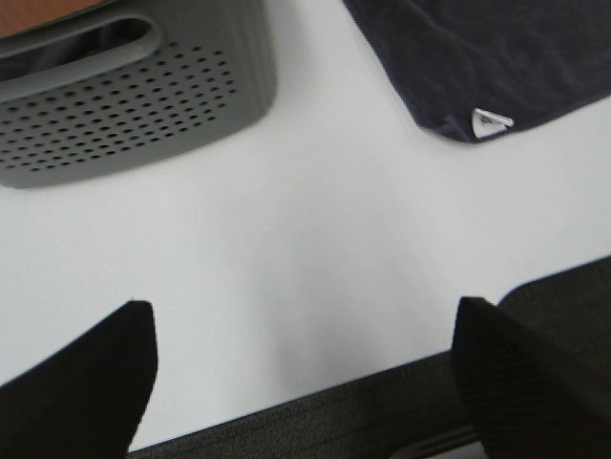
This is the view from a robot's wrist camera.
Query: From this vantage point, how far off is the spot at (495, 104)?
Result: 0.361 m
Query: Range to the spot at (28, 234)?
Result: 0.346 m
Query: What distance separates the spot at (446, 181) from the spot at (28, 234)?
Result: 0.307 m
